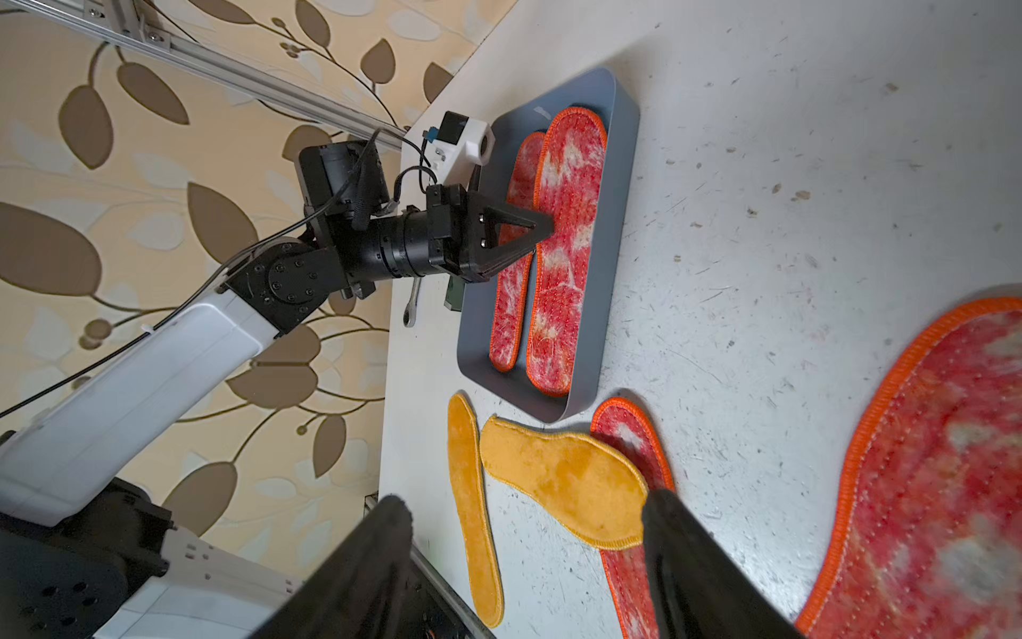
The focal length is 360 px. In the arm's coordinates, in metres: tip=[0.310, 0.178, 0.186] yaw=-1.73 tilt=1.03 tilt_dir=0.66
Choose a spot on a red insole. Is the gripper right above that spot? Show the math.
Red insole: at (569, 174)
Going straight down, the gripper lands at: (762, 443)
Gap right in the image ≈ -0.127 m
Gap up in the image ≈ 0.202 m
Image right, in the arm's axes = (cos(yaw), sin(yaw)) = (cos(-1.73), sin(-1.73)) = (-0.159, -0.987)
Image up, in the arm's axes = (-sin(yaw), cos(yaw)) = (0.987, -0.159)
Move = gap right × image right + gap up × image up = -0.127 × (-0.159, -0.987) + 0.202 × (0.987, -0.159) = (0.220, 0.093) m
New position = tip + move = (0.310, 0.178) + (0.220, 0.093) = (0.530, 0.271) m
Length of the move = √(0.220² + 0.093²) = 0.239 m
Lined up (within 0.02 m)? 0.239 ≥ 0.02, so no
